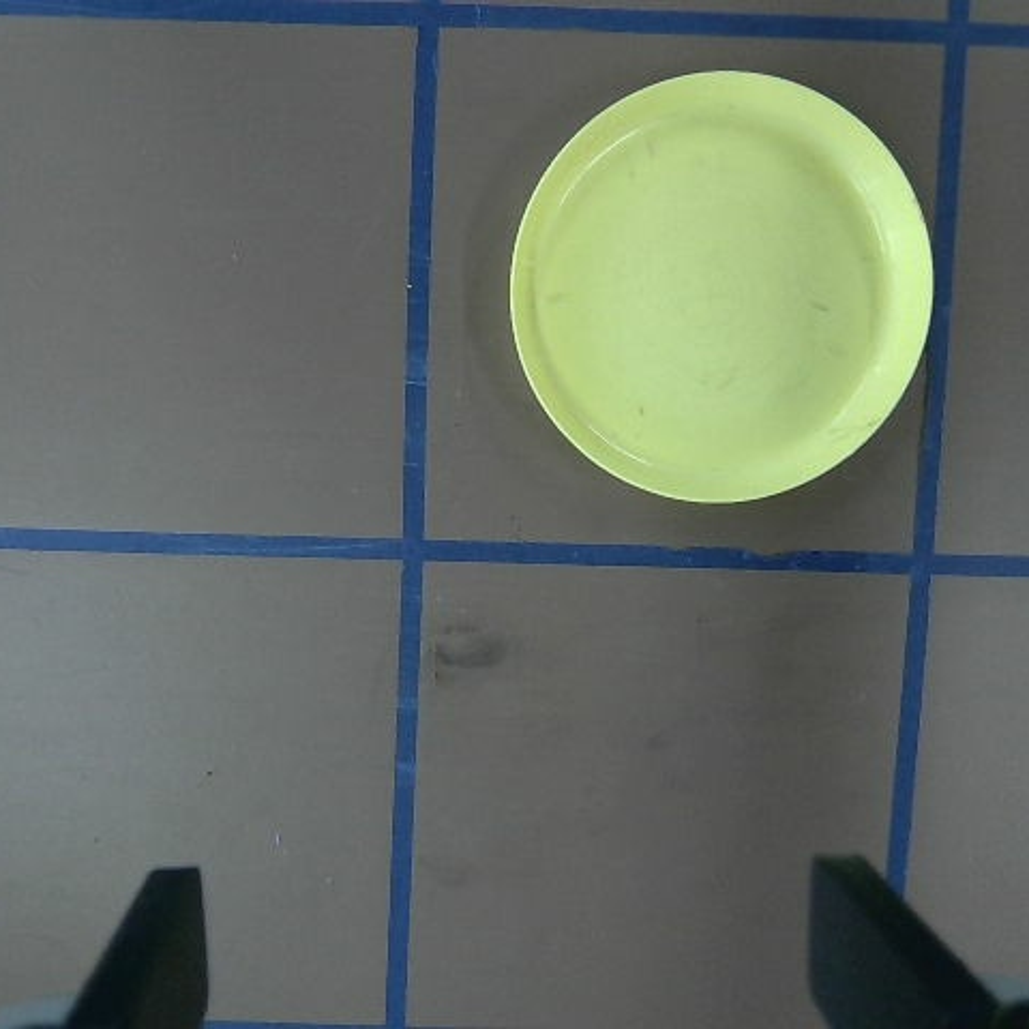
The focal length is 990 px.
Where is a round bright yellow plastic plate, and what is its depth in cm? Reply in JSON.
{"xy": [723, 262], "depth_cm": 44.2}
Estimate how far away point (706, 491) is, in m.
0.44
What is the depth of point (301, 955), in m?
0.48
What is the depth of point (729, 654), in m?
0.46
